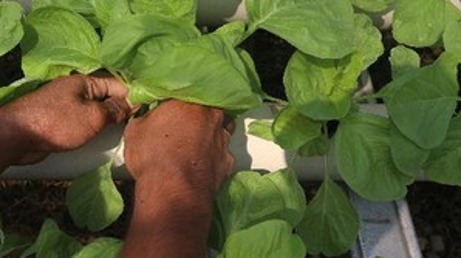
camera depth of the green leaf @ (194, 74) ... 790 mm.
depth of the surface at (370, 161) ... 866 mm.
the surface at (457, 238) camera depth ... 985 mm.
the surface at (5, 129) range from camera ... 856 mm.
range to the surface at (195, 162) ... 838 mm.
